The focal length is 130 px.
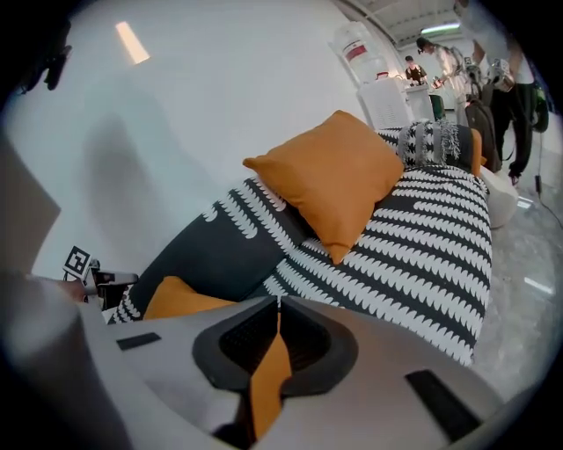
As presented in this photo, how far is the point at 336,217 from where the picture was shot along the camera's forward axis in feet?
0.989

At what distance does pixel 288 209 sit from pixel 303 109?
1.645 feet

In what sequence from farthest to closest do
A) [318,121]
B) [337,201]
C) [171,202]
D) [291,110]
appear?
[318,121]
[291,110]
[171,202]
[337,201]

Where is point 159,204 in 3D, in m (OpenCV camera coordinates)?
(-0.385, -0.077, 0.331)

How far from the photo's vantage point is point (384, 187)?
1.097 ft

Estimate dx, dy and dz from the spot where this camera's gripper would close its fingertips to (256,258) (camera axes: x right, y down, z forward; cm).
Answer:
(-7.3, 4.3, 30.7)

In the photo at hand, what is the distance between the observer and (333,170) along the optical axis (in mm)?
301

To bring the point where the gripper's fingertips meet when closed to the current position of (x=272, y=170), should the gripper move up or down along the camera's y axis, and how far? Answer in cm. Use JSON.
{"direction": "up", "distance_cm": 20.9}

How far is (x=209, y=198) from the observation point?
40.7 cm

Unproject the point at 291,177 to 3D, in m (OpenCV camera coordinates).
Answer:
(0.025, -0.125, 0.315)

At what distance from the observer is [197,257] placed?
0.358 metres

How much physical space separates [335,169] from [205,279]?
480 millimetres

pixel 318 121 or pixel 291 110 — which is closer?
pixel 291 110

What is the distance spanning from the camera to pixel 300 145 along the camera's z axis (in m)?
0.322

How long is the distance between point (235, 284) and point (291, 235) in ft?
0.802

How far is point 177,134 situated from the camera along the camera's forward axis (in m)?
0.307

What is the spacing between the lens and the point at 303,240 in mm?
459

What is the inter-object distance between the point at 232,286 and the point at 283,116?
26.61 inches

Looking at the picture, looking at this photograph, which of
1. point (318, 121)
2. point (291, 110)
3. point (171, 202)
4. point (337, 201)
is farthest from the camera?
point (318, 121)

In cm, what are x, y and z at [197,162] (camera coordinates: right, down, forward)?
(-27.2, -21.6, 36.2)

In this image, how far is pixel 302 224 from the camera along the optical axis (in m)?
0.450

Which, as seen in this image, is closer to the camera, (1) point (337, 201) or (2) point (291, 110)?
(1) point (337, 201)

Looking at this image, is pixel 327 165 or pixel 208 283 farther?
pixel 208 283

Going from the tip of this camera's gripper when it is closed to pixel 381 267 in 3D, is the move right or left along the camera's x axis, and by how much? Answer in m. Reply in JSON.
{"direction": "right", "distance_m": 0.198}

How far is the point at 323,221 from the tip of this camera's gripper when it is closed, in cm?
24.3

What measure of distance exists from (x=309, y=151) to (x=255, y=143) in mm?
241
